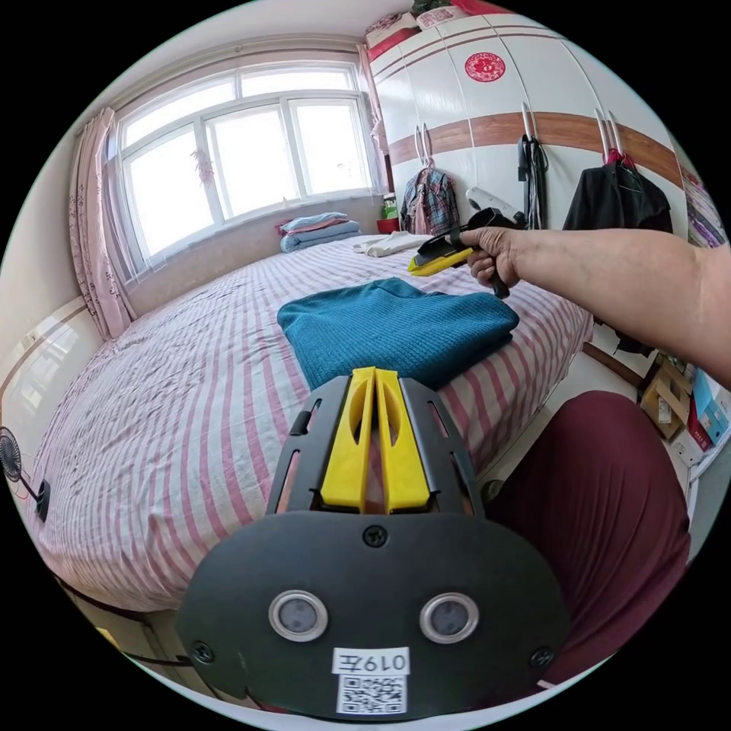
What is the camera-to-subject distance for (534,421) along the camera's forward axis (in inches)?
33.75

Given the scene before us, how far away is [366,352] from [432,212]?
1.893 metres

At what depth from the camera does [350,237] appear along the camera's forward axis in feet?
5.581

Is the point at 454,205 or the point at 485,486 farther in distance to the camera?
the point at 454,205

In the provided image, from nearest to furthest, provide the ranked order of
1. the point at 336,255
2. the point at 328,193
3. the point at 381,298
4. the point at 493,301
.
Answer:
the point at 493,301
the point at 381,298
the point at 336,255
the point at 328,193

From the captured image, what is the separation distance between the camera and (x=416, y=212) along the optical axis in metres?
1.596

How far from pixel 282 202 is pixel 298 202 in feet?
0.573

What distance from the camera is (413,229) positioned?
1.761 m

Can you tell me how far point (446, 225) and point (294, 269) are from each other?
1356 mm

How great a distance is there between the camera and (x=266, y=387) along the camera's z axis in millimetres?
306

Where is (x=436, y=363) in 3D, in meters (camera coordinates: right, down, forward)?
(0.074, -0.007, 0.227)

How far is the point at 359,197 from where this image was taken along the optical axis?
6.829 feet

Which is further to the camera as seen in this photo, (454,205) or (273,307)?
(454,205)

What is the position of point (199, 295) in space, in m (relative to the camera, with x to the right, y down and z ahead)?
(-1.176, -0.514, 1.157)

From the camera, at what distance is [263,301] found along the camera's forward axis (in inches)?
26.41

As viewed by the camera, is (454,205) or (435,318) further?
(454,205)

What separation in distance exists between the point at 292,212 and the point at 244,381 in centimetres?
235.2

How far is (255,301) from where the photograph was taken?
27.54 inches

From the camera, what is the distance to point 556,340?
1.147 ft

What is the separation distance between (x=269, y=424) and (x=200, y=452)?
113 mm

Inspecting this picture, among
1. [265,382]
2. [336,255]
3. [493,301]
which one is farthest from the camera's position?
[336,255]

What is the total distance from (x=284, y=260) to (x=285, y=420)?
1.484 meters

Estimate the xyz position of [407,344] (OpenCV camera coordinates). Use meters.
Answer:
(0.045, -0.029, 0.242)
